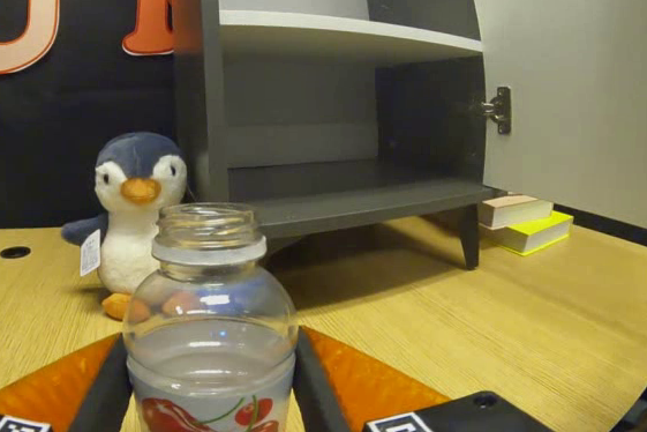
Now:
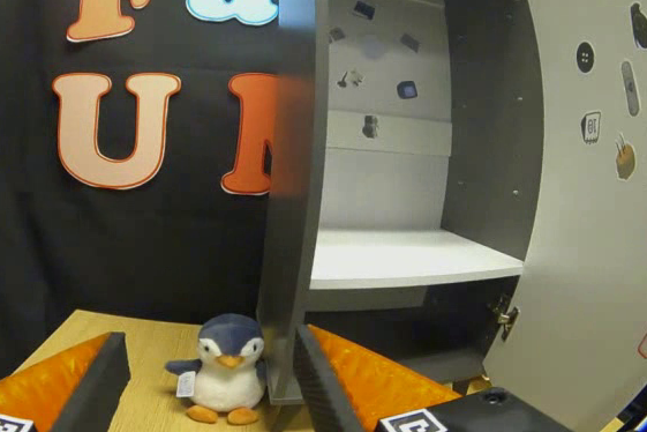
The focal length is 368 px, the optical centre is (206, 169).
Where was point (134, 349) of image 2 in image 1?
[38, 258]
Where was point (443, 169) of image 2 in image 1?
[362, 4]
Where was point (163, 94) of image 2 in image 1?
out of view
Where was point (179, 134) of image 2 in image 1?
[73, 6]
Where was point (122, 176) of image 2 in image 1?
[15, 57]
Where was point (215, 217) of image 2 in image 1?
[118, 87]
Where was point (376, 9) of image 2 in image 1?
out of view
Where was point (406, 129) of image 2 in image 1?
out of view
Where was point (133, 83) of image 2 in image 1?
out of view
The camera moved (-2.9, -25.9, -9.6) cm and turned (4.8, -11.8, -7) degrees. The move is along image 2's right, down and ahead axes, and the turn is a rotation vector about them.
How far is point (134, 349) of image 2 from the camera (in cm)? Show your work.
Same point in image 1: (38, 258)
Lens distortion: too large to triangulate
Depth by eye ~ 72.0 cm
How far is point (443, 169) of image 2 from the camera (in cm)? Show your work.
Same point in image 1: (362, 4)
Lens distortion: too large to triangulate
Depth by eye ~ 63.3 cm
